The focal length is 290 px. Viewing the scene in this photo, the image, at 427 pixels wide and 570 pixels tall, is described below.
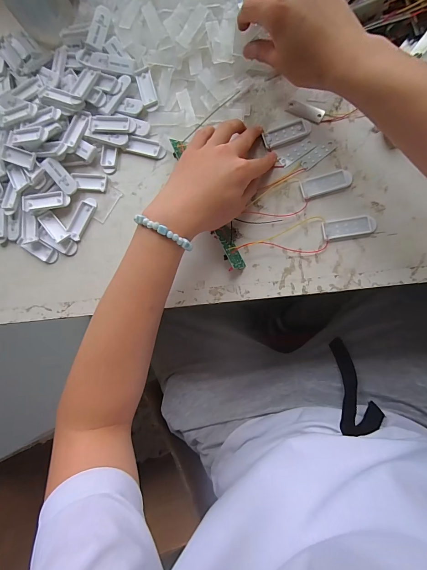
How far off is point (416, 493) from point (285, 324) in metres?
0.727

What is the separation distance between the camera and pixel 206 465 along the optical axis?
499 millimetres

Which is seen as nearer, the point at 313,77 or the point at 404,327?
the point at 313,77

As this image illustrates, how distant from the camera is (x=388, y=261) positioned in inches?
12.87

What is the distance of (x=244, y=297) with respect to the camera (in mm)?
346

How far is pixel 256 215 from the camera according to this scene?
0.350m

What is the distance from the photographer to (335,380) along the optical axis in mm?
477

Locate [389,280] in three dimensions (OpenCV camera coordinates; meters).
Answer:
(0.194, -0.005, 0.324)

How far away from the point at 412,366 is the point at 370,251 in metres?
0.257

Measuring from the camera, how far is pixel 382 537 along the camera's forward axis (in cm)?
20.8

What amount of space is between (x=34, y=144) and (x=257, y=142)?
0.954 feet

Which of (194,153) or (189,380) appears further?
(189,380)

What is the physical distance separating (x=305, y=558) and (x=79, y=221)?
1.332 feet

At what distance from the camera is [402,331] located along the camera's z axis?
0.496m

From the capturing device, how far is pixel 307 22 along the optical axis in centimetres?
25.6

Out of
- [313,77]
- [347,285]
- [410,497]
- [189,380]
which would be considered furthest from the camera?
[189,380]

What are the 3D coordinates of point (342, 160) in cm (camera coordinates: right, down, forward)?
(15.1, -14.5, 34.4)

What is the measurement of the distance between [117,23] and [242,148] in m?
0.258

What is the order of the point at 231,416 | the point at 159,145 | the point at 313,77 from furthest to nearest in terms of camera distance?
the point at 231,416, the point at 159,145, the point at 313,77

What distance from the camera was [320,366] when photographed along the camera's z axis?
0.500m

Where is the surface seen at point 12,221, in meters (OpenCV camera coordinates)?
(-0.266, -0.084, 0.388)

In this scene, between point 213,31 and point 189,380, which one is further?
point 189,380

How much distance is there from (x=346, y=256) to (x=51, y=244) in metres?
0.363
